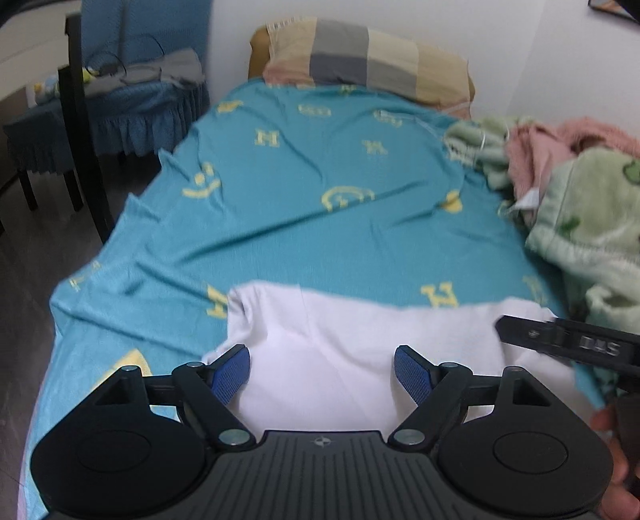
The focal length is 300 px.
[INFO] farther item, point (146, 351) vs point (430, 165): point (430, 165)
[INFO] point (215, 226) depth value (cm): 28.3
[INFO] farther of point (327, 201) and point (405, 50): point (405, 50)
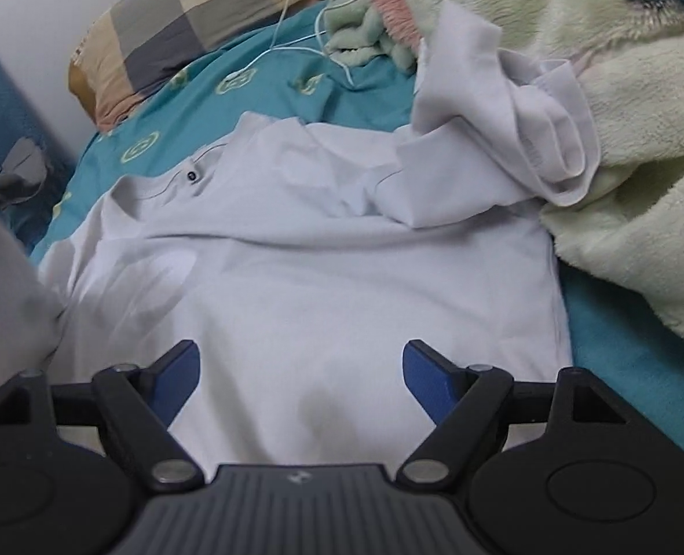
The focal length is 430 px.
[INFO] farther item, point (59, 63) vs point (602, 26): point (59, 63)
[INFO] point (283, 352) depth value (cm): 23.3
[INFO] farther of point (643, 234) and point (100, 44): point (100, 44)
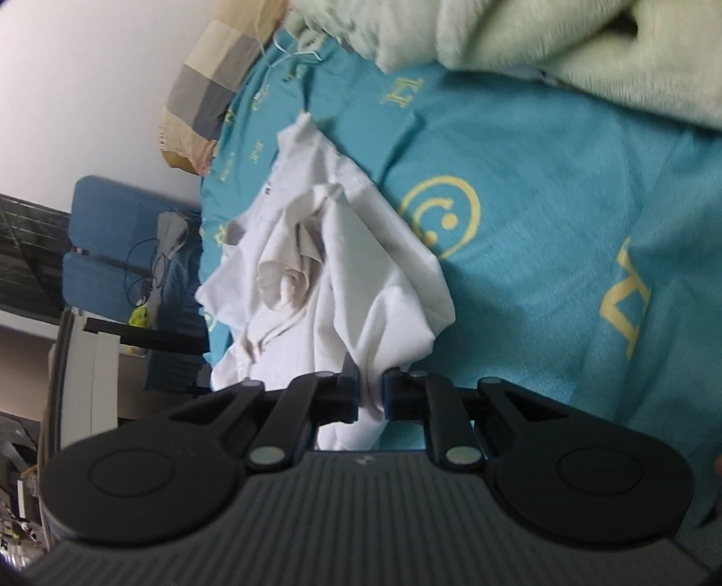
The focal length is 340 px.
[INFO] farther item, point (584, 247) vs point (518, 78): point (518, 78)
[INFO] point (575, 439) depth value (cm): 5.5
[INFO] farther of point (206, 230) and point (183, 125): point (183, 125)
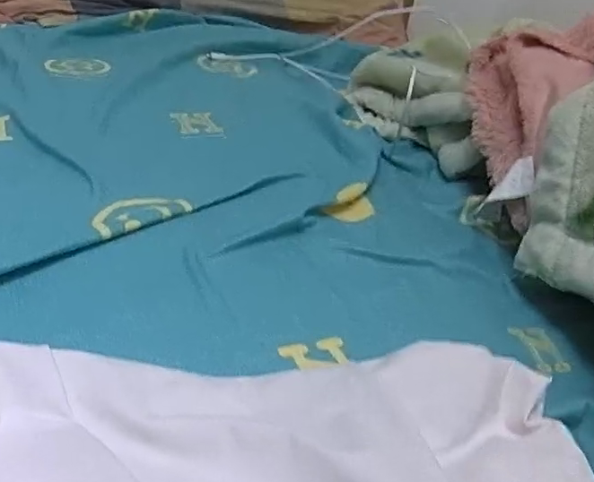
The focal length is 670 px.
[INFO] farther item, point (236, 251) vs point (76, 380): point (236, 251)
[INFO] point (475, 365) depth value (cm): 31.2
[INFO] farther of point (323, 418) and point (521, 387): point (521, 387)
